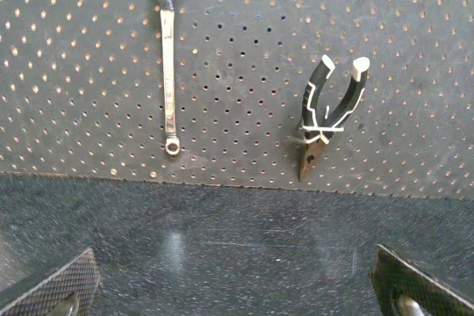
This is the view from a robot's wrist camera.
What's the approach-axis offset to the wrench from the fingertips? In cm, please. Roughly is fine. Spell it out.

twenty-five centimetres

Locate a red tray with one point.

not in view

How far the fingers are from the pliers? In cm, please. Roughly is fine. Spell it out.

twenty-three centimetres

